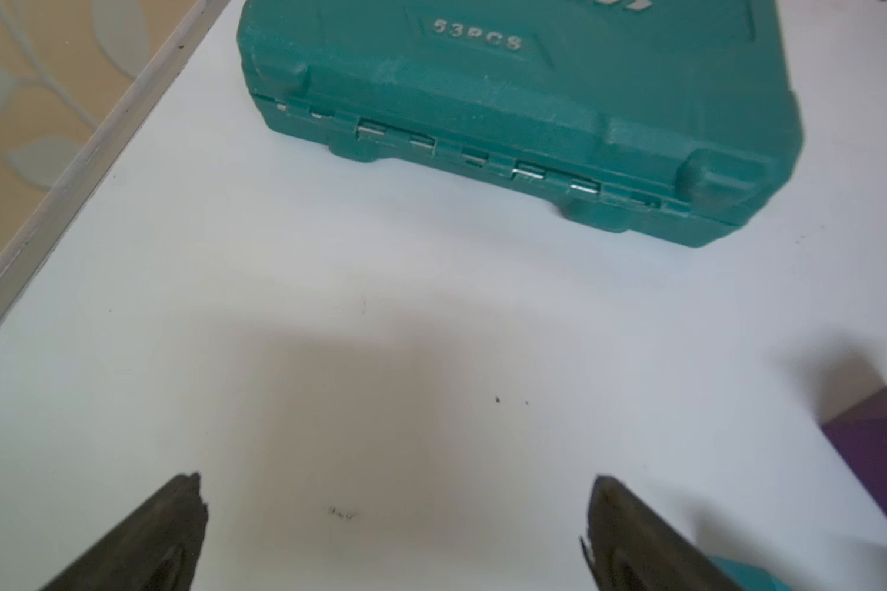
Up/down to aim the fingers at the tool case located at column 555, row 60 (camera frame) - Up
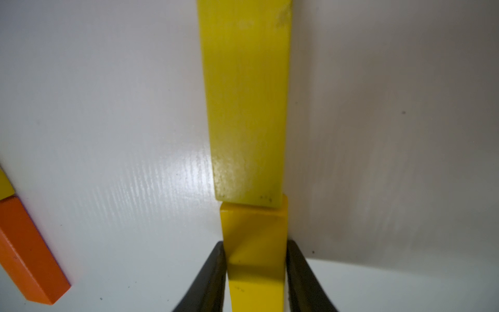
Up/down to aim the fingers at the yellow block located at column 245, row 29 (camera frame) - Up
